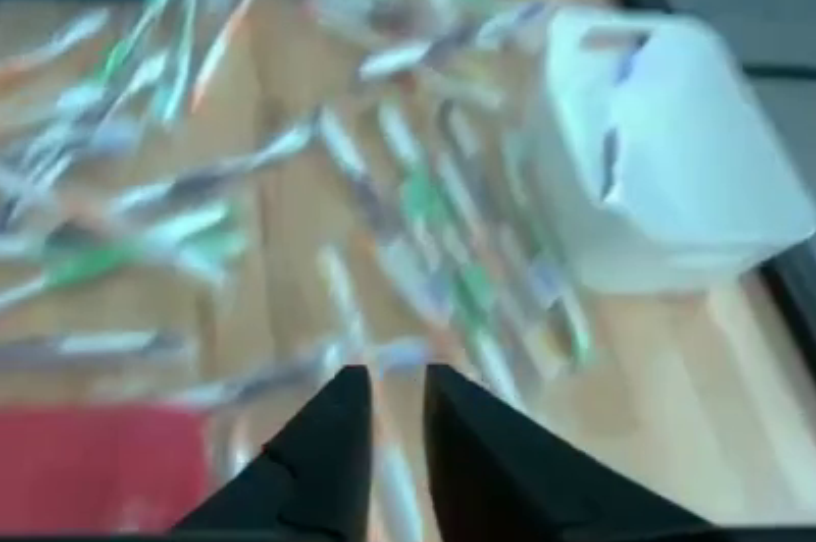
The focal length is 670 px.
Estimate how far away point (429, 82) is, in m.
0.51
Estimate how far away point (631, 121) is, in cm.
51.4
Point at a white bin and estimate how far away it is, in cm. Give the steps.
Pixel: (674, 212)
Edge pixels: (569, 10), (718, 279)
Size in the image = sqrt((718 - 569)**2 + (279 - 10)**2) = 308 px
Real size ~ 20.9 cm
Distance from the camera = focal length * real size / size in the image = 670 * 20.9 / 308 = 45.5 cm
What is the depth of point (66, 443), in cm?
33.6
